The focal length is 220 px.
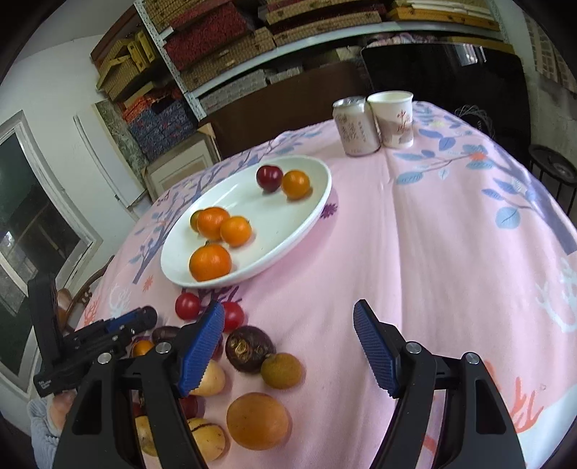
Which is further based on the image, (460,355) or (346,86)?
(346,86)

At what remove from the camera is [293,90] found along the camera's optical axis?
88.1 centimetres

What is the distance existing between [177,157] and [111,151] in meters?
0.55

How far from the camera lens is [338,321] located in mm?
162

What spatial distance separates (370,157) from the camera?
31.3cm

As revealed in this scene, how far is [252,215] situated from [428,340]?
264mm

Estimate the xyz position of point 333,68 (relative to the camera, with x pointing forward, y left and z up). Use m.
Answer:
(0.773, -0.202, 0.821)

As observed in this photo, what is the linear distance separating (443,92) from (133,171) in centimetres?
191.3

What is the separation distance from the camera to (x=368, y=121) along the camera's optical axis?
0.29m

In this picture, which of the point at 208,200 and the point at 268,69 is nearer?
the point at 208,200

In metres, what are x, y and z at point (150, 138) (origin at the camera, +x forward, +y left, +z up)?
(1.203, 0.977, 0.755)

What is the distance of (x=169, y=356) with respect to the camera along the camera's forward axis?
0.07 meters

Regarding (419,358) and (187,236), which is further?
(187,236)

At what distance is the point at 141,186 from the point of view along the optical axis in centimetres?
130.9

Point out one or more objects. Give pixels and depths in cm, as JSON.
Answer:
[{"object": "small brown fruit", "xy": [281, 369], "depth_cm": 13.1}, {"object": "large orange-tan fruit", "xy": [258, 420], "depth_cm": 10.5}, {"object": "dark wrinkled fruit", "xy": [250, 348], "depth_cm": 15.3}]

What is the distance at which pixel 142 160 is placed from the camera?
1.30 m

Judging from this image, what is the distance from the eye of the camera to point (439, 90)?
0.65 meters

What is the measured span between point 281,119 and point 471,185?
101.5 centimetres
